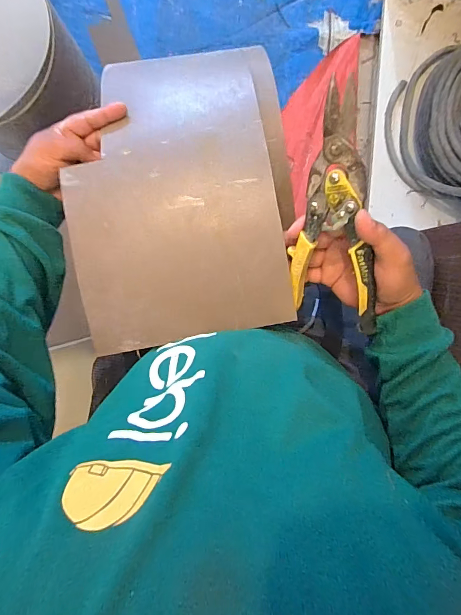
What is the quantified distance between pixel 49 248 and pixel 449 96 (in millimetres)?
1008

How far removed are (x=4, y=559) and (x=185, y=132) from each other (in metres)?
0.401

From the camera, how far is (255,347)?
1.171ft

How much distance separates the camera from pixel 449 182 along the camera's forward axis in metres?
0.935

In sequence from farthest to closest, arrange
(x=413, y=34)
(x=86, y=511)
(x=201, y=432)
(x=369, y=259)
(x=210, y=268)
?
(x=413, y=34) → (x=210, y=268) → (x=369, y=259) → (x=201, y=432) → (x=86, y=511)

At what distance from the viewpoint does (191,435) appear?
0.250m

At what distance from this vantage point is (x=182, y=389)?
308mm

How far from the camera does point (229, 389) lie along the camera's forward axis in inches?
11.87

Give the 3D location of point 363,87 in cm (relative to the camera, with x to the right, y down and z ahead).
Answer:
(43.0, -71.1, 115.6)

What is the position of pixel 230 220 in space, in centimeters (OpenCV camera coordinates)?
(0.0, -9.3, 38.5)

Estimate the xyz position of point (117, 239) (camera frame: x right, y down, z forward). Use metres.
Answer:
(-0.124, -0.074, 0.393)

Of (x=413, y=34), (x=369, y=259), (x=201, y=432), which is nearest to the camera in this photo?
(x=201, y=432)

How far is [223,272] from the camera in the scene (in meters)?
0.391

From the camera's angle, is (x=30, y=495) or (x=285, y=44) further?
(x=285, y=44)

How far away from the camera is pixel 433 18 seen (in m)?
0.993

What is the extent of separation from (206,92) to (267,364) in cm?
32.1

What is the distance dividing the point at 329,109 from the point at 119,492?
1.089 feet

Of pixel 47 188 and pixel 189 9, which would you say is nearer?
pixel 47 188

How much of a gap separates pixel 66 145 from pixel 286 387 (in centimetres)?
36.6

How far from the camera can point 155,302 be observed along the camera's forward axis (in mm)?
398

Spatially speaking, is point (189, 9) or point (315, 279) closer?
point (315, 279)

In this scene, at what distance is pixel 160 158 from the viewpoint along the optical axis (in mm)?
401

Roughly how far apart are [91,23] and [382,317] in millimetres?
1231
